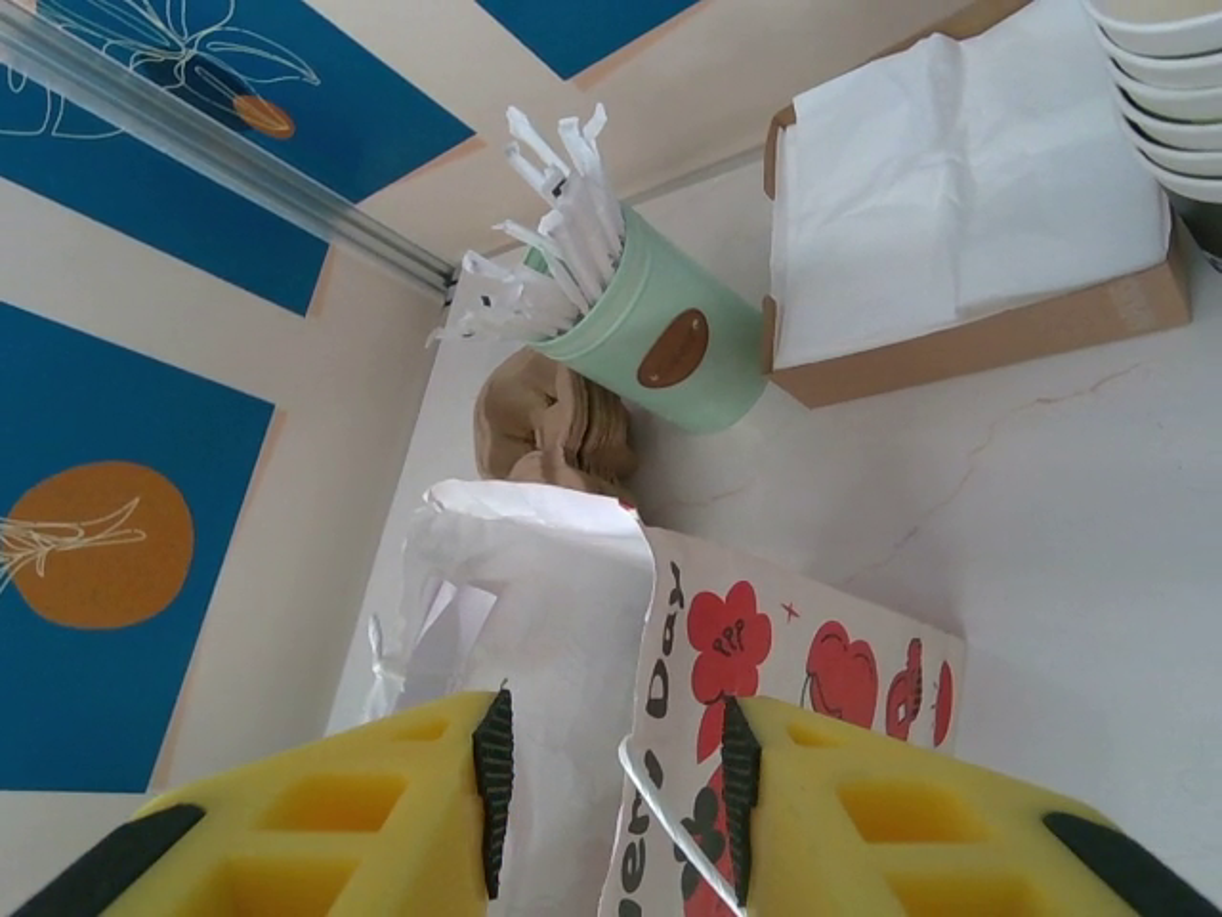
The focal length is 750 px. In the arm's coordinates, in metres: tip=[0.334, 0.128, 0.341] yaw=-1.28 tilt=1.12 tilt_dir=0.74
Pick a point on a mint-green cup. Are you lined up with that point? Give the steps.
Mint-green cup: pixel (669, 339)
Going straight down, the gripper lands at: (1147, 809)
Error right in the image ~ -0.163 m
Error up in the image ~ 0.264 m
Image right, in the arm's axes = (cos(yaw), sin(yaw)) = (cos(-1.28), sin(-1.28)) = (0.287, -0.958)
Image up, in the arm's axes = (-sin(yaw), cos(yaw)) = (0.958, 0.287)
Move = error right * image right + error up * image up = -0.163 * (0.287, -0.958) + 0.264 * (0.958, 0.287) = (0.206, 0.232) m
New position = tip + move = (0.334, 0.128) + (0.206, 0.232) = (0.540, 0.360) m
Distance to move = sqrt(0.206**2 + 0.232**2) = 0.310 m
Lined up (within 0.02 m)? 0.310 >= 0.02, so no
